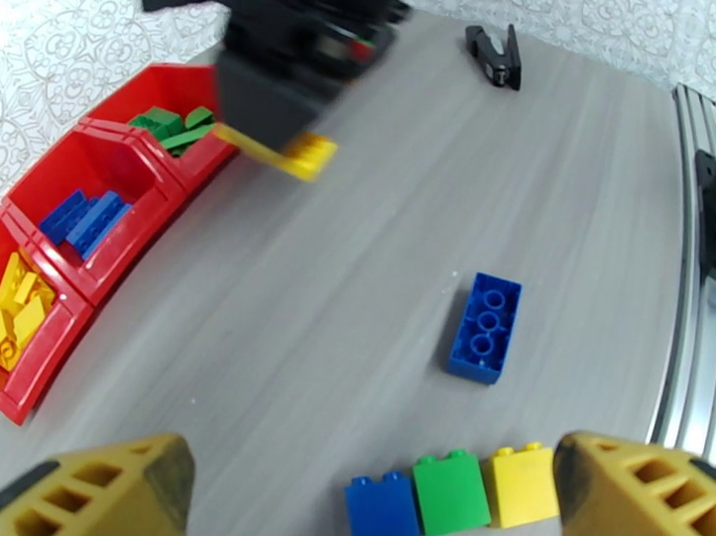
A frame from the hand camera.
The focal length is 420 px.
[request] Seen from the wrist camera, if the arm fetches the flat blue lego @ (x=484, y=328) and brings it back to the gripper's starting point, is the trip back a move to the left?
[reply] yes
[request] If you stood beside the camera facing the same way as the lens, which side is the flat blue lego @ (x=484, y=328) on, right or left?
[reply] right
